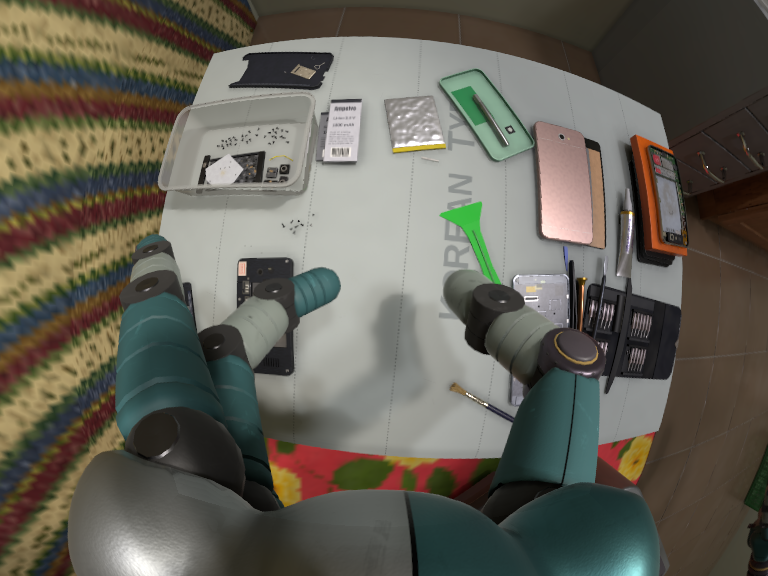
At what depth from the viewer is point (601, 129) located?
288 millimetres

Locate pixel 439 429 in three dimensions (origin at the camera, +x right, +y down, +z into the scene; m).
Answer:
(0.057, 0.146, 0.287)

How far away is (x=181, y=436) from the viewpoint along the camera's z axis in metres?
0.047

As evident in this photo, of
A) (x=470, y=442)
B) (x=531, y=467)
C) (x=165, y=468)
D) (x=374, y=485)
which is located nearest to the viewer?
(x=165, y=468)

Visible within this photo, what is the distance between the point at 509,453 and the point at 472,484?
0.589 m

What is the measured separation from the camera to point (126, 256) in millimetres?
364

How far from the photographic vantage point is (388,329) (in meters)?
0.290

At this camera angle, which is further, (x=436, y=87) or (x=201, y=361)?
(x=436, y=87)

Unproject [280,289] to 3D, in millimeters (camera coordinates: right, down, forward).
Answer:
(-61, 1, 171)

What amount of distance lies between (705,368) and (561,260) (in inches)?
33.65

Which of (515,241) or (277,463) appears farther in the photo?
(277,463)

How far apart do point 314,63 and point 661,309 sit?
1.783 feet

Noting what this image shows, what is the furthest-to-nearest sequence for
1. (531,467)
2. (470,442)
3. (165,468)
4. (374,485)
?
(374,485)
(470,442)
(531,467)
(165,468)

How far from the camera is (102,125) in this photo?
0.835 ft

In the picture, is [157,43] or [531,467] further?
[157,43]

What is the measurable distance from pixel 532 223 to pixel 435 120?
5.94 inches

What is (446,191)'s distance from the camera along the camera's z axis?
0.291 meters

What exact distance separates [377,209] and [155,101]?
46.2cm

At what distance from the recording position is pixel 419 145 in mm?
290

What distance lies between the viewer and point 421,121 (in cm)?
29.0

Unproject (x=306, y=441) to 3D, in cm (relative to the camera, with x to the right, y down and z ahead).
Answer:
(-8.4, 16.6, 29.2)

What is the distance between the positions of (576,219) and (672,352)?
0.820ft

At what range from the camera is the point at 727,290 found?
0.520 meters
